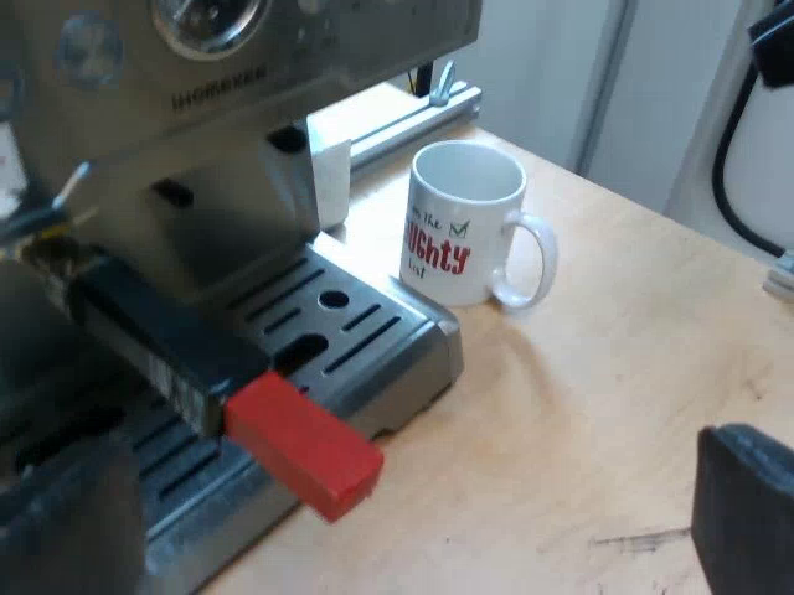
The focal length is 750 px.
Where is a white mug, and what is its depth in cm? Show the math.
Location: (464, 217)
Edge pixels: (474, 303), (492, 148)
Apparent size = √((492 − 474)² + (303 − 148)²) = 156 px
Physical size ≈ 11.4 cm
Distance = focal length × physical size / apparent size = 750 × 11.4 / 156 = 54.8 cm
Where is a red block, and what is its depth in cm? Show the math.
Location: (329, 465)
Edge pixels: (236, 394), (367, 495)
Apparent size = √((367 − 236)² + (495 − 394)²) = 165 px
Physical size ≈ 4.7 cm
Distance = focal length × physical size / apparent size = 750 × 4.7 / 165 = 21.4 cm
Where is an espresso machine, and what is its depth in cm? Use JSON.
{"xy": [171, 272], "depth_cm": 42.6}
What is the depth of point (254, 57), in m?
0.25
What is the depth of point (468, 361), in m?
0.51
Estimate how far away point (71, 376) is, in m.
0.40
